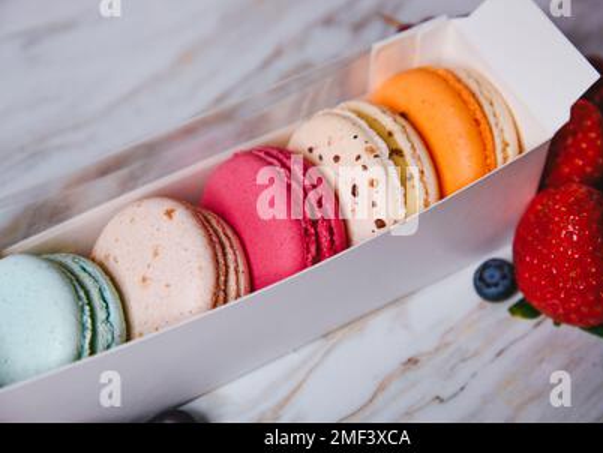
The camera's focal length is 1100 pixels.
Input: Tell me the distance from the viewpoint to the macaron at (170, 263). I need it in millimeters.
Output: It's 306 millimeters away.
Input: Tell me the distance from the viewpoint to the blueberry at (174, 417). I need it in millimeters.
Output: It's 317 millimeters away.
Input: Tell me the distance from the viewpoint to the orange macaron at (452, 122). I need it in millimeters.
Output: It's 319 millimeters away.
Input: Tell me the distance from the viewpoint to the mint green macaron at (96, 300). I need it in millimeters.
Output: It's 306 millimeters away.
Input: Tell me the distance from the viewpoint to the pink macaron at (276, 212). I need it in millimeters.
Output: It's 306 millimeters away.
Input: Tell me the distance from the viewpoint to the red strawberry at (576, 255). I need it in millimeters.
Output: It's 314 millimeters away.
